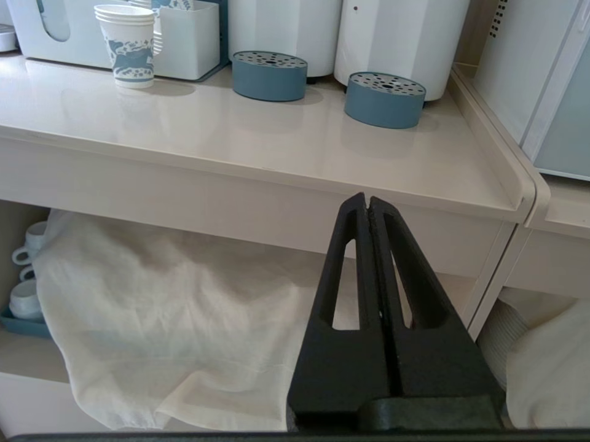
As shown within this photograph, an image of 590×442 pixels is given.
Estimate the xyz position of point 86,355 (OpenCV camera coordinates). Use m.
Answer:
(-0.369, 0.241, 0.742)

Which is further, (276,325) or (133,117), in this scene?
(276,325)

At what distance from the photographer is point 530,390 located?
64.8 centimetres

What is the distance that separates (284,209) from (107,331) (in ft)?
1.614

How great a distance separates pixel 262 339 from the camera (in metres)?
0.697

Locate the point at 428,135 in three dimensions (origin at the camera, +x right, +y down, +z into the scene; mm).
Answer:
(193, -124, 562)

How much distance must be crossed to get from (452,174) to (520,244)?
111 mm

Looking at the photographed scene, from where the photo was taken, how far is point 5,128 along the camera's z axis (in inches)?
18.06

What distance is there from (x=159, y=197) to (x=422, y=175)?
304 mm

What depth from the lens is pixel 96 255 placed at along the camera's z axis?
2.501 ft

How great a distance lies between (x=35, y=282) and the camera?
0.826 meters

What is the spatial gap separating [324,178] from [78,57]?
0.483 meters

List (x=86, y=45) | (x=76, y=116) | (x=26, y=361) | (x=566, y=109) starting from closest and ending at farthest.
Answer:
(x=566, y=109) < (x=76, y=116) < (x=86, y=45) < (x=26, y=361)

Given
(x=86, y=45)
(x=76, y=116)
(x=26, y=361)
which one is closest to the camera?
(x=76, y=116)

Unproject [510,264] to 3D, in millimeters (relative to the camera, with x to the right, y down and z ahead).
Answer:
(251, 50, 441)

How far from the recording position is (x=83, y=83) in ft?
1.970

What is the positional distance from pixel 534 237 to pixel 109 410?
29.25 inches

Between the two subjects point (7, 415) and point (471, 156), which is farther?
point (7, 415)

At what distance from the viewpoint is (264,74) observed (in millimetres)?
599

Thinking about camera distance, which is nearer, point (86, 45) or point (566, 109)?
point (566, 109)

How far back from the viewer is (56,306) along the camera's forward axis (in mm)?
751

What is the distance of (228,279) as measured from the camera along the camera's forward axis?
701 mm

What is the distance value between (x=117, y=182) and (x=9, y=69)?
312 mm
